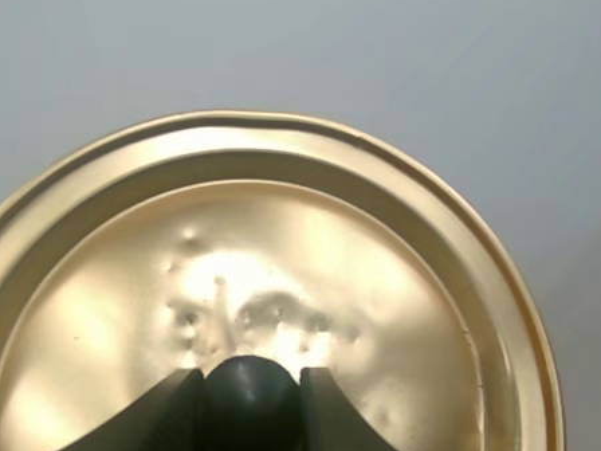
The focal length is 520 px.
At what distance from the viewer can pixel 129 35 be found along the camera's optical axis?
277 millimetres

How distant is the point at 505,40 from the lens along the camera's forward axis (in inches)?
13.53

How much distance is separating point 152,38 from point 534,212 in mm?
289

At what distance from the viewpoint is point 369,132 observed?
0.328 m

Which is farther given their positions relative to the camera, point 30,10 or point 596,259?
point 596,259

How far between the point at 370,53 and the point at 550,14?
5.17 inches

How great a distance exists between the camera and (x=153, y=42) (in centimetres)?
28.2

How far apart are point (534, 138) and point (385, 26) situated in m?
0.139

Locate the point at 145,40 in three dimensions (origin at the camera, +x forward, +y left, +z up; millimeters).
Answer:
(281, 81, 96)

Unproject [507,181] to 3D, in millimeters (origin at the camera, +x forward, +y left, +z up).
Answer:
(374, -148, 31)

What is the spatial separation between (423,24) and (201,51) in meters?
0.135

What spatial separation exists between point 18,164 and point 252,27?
0.475 feet

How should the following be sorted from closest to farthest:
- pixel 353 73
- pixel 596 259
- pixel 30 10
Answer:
pixel 30 10 < pixel 353 73 < pixel 596 259

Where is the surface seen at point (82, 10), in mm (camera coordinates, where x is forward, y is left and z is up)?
(269, 109, 108)

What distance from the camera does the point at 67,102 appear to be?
10.87 inches

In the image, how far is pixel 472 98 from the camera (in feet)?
1.140

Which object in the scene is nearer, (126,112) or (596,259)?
(126,112)

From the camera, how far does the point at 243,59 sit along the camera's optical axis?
29.7 centimetres

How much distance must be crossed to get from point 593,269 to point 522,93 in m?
0.168

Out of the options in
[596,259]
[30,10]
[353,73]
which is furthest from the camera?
[596,259]

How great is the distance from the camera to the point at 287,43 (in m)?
0.303

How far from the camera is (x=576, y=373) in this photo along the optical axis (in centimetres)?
45.1

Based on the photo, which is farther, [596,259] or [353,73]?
[596,259]
